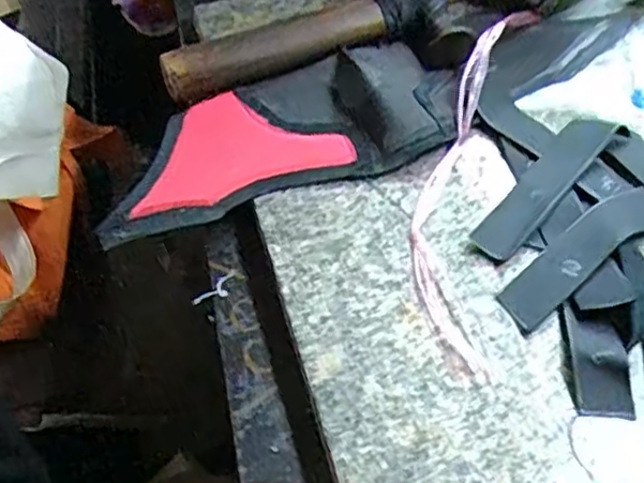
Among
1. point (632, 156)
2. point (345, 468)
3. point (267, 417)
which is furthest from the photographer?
point (632, 156)

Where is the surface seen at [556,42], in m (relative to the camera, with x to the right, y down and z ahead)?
(0.147, -0.125, 0.452)

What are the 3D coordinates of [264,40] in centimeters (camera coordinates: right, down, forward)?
(-3.6, -12.5, 44.6)

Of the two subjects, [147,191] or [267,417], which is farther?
[147,191]

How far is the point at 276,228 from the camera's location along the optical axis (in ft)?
1.25

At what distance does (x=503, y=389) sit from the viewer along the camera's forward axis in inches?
13.11

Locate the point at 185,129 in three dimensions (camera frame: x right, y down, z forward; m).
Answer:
(-0.079, -0.065, 0.414)

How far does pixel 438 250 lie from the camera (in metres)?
0.37

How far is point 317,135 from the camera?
0.41m

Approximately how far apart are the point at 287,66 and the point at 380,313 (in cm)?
17.8

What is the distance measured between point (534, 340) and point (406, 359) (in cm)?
6.2

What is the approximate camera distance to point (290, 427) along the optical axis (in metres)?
0.34

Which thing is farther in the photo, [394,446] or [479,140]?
[479,140]

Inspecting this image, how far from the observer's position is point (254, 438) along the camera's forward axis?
0.34 m

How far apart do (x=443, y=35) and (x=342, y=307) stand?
19.0cm

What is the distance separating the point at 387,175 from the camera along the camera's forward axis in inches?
15.76

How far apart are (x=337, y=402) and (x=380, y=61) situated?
214 millimetres

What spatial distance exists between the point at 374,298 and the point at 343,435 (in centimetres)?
7.1

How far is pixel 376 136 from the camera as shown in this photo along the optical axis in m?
0.41

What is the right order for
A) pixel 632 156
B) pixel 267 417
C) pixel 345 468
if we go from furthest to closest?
pixel 632 156 > pixel 267 417 > pixel 345 468

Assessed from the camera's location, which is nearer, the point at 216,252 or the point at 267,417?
the point at 267,417

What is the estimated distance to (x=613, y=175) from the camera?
394mm

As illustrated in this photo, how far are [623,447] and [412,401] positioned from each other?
94 millimetres
